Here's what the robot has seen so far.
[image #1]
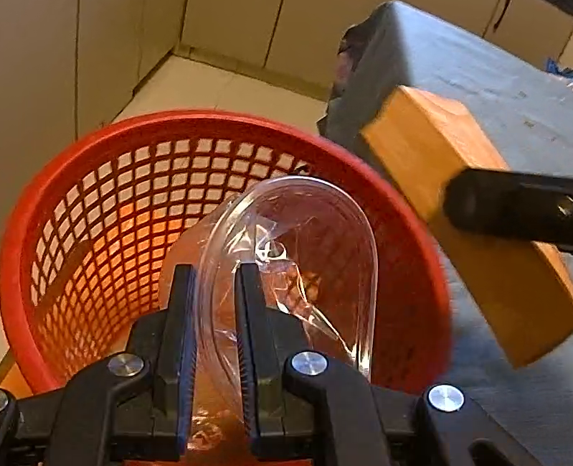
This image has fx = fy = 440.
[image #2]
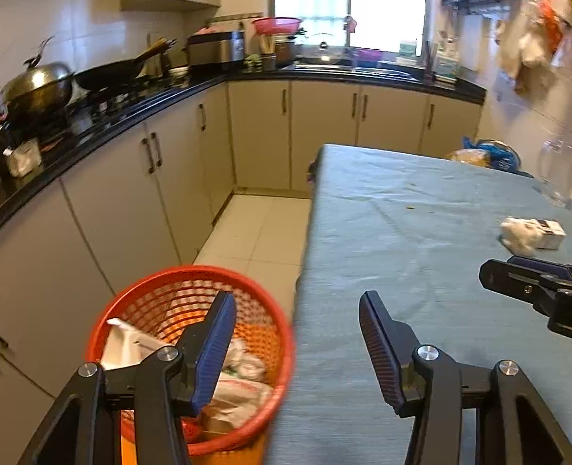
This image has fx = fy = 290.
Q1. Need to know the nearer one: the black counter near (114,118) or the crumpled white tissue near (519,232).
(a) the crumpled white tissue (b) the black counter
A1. (a) the crumpled white tissue

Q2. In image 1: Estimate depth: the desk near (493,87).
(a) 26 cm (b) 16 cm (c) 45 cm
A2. (c) 45 cm

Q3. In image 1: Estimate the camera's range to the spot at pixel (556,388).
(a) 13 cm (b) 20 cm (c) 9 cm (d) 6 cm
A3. (b) 20 cm

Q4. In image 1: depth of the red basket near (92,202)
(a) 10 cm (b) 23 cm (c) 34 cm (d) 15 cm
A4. (b) 23 cm

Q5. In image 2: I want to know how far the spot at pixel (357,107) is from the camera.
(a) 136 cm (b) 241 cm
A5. (a) 136 cm

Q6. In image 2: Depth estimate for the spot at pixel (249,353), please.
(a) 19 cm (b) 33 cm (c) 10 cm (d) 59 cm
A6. (b) 33 cm

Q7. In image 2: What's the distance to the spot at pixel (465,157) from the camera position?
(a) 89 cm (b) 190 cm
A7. (a) 89 cm

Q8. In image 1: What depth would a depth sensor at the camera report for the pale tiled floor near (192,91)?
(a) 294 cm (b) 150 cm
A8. (b) 150 cm

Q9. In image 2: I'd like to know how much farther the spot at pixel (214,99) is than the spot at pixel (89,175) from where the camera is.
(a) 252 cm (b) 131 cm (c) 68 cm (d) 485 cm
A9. (c) 68 cm

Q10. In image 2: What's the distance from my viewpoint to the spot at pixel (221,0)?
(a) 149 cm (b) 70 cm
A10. (a) 149 cm

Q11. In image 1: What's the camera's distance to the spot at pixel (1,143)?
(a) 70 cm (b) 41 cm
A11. (a) 70 cm

